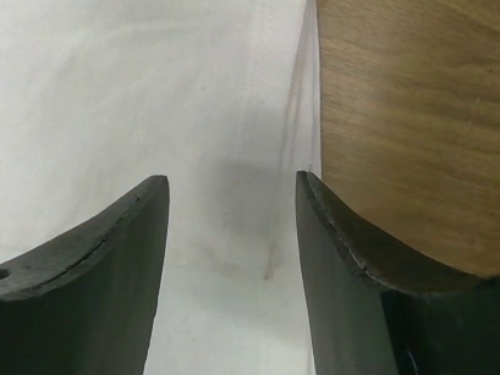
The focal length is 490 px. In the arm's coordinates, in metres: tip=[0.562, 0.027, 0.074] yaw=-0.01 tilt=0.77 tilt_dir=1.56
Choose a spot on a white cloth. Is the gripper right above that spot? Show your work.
White cloth: at (27, 87)
Spot straight below the gripper: (234, 162)
Offset right in the picture ≈ -0.077 m
Offset up in the picture ≈ 0.029 m
Picture right, in the arm's axes = (cos(yaw), sin(yaw)) = (cos(-0.01), sin(-0.01)) = (1.000, -0.010)
Picture up, in the arm's axes = (-sin(yaw), cos(yaw)) = (0.010, 1.000)
Move = offset right × picture right + offset up × picture up = -0.077 × (1.000, -0.010) + 0.029 × (0.010, 1.000) = (-0.077, 0.030) m
Target = tip + move = (0.562, 0.027) + (-0.077, 0.030) = (0.485, 0.057) m
Length of the move = √((-0.077)² + 0.030²) = 0.083 m
Lined up (within 0.02 m)? 0.083 ≥ 0.02, so no
